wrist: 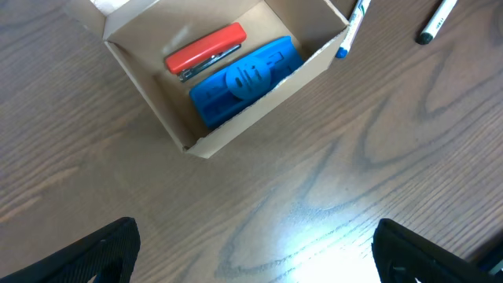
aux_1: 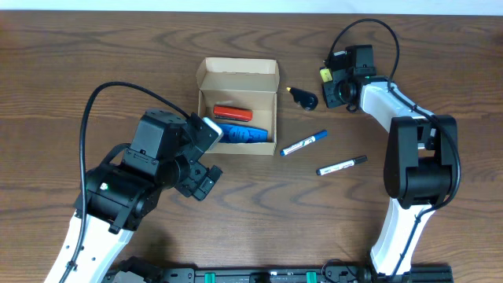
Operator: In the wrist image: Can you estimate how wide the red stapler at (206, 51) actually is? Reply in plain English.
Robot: Something like 33 mm.
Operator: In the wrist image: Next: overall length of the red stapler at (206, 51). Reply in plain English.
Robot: About 103 mm, I think.
